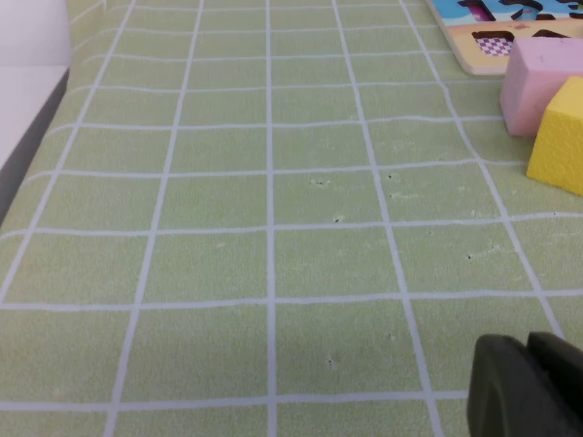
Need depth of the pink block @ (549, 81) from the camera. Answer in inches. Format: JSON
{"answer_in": 11.2}
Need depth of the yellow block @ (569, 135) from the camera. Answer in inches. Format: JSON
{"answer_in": 10.1}
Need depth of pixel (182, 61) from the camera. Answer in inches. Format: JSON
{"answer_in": 14.9}
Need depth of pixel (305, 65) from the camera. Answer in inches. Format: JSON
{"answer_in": 14.7}
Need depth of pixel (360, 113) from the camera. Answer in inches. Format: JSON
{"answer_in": 12.9}
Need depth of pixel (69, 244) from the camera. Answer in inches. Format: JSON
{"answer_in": 9.7}
